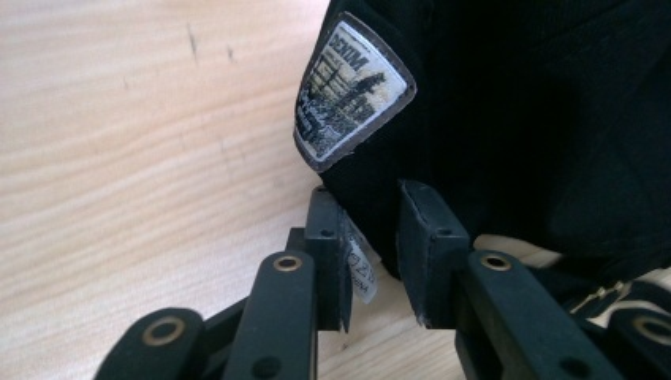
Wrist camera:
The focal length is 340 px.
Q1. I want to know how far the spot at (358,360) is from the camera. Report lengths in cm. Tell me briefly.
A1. 13.6 centimetres from the camera.

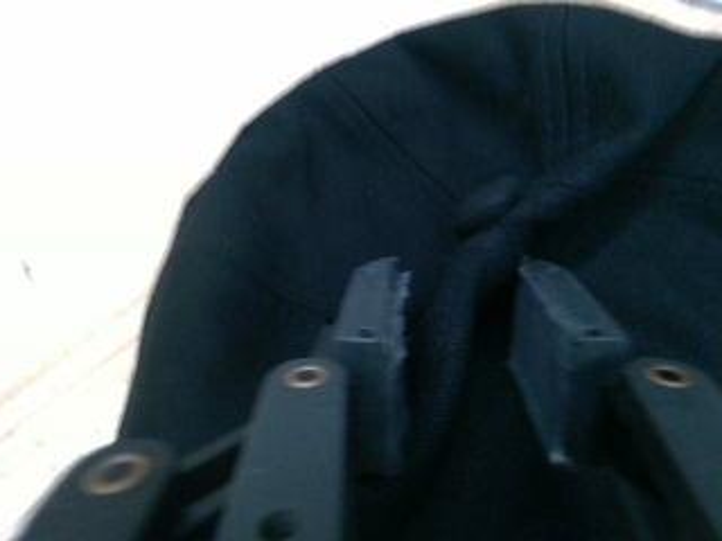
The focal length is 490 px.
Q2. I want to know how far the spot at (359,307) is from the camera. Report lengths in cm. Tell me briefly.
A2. 8.8 centimetres from the camera.

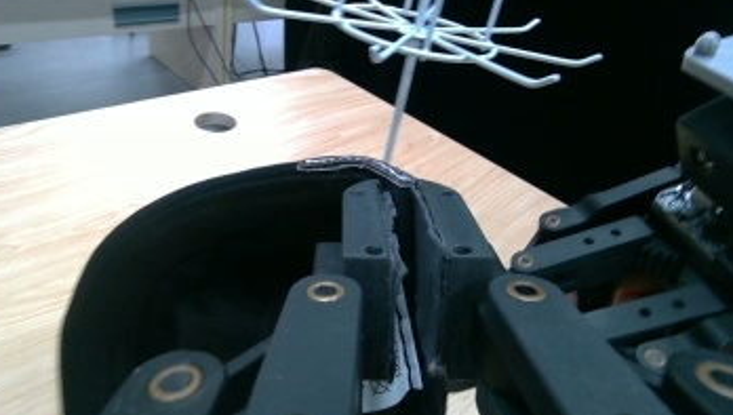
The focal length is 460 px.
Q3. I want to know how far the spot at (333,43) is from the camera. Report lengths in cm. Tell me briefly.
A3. 143.7 centimetres from the camera.

